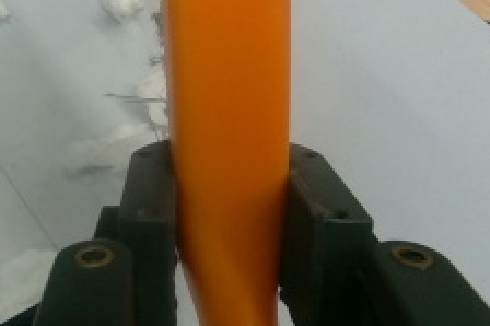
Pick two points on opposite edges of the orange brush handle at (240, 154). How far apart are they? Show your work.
Physical size ≈ 2.1 cm
Edges: (174, 156), (287, 154)
Apparent size = √((287 - 174)² + (156 - 154)²) = 113 px
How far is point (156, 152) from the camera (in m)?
0.11
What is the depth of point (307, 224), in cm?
7.9
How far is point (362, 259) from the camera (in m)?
0.08
